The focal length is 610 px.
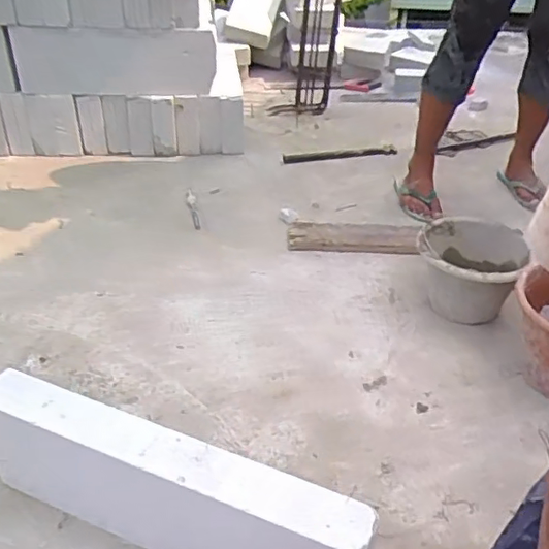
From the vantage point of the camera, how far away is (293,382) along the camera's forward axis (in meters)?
1.195

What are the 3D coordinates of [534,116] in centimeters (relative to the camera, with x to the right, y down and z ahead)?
(77.3, -47.1, 181.5)

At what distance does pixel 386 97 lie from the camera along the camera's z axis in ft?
9.166

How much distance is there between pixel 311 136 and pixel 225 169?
455mm

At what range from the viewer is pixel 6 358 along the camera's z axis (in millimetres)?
1243

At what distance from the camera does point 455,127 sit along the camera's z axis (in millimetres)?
2326

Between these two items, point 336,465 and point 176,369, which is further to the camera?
point 176,369

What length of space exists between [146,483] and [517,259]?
37.92 inches

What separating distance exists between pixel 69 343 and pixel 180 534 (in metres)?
0.587

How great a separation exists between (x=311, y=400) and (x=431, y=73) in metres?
0.950

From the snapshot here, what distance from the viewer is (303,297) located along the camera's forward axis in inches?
56.56

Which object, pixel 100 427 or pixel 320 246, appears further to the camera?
pixel 320 246

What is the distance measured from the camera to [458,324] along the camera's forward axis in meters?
1.346

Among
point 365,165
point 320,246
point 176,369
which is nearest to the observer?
point 176,369

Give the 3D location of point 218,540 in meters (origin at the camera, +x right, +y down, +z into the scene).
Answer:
(-0.073, 0.347, 0.788)

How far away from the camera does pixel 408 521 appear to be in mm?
939

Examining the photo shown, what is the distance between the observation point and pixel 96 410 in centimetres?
87.2

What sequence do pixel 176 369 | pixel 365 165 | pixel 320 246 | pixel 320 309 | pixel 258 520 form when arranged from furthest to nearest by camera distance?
pixel 365 165 > pixel 320 246 > pixel 320 309 > pixel 176 369 > pixel 258 520

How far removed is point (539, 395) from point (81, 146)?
1656mm

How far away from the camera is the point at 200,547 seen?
0.822m

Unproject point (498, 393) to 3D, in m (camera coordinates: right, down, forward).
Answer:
(0.445, 0.236, 1.184)

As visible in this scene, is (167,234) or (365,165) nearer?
(167,234)

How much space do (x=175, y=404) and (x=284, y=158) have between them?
3.816 feet
